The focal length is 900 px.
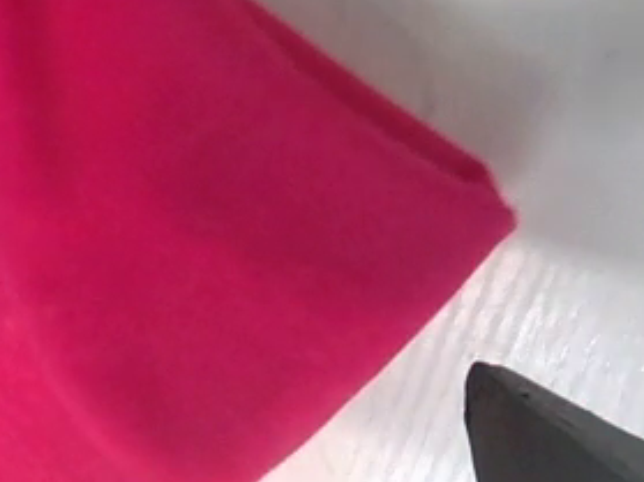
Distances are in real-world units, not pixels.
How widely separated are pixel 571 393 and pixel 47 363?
0.403ft

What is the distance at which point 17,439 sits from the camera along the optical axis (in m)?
0.24

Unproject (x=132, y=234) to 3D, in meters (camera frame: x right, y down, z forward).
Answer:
(-0.044, -0.001, 0.205)

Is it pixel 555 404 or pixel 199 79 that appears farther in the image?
pixel 199 79

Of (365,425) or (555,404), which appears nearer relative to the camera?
(555,404)

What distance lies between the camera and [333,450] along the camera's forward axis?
0.22m

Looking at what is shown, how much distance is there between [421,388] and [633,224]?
5.9 centimetres

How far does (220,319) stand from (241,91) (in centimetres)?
5.3

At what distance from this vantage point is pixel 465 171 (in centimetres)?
18.6

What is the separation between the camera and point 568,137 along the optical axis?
7.10 inches

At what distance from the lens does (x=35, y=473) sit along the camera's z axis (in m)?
0.24

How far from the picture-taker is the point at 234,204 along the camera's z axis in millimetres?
198

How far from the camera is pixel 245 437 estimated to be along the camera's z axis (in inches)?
8.32

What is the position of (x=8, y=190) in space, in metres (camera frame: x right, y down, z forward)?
(-0.074, -0.012, 0.204)

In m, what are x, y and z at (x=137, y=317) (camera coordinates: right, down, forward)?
(-0.044, 0.019, 0.210)

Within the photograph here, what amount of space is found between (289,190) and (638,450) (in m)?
0.10

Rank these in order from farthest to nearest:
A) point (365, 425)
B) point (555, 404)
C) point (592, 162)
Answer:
point (365, 425)
point (592, 162)
point (555, 404)

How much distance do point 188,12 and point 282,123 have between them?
0.101 ft

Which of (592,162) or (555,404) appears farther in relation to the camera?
(592,162)

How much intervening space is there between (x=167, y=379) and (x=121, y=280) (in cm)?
2.7

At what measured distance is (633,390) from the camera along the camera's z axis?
0.632ft

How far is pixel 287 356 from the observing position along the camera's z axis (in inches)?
8.01

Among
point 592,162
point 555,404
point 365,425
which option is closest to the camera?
point 555,404
